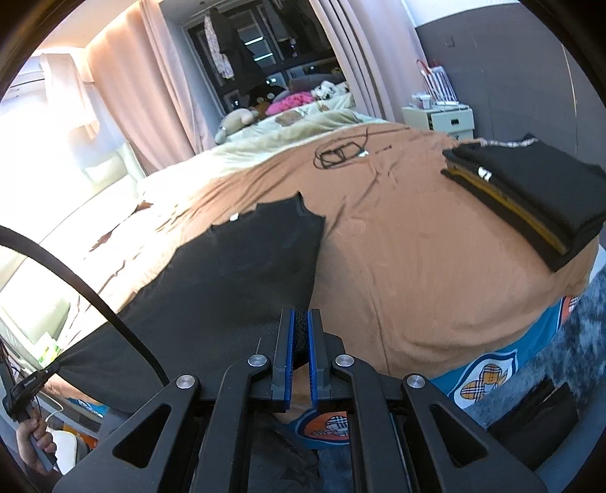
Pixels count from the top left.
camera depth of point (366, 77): 129.6 cm.
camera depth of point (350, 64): 123.2 cm.
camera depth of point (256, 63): 152.0 cm.
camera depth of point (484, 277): 26.8 cm.
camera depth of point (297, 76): 200.3 cm.
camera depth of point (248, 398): 6.4 cm.
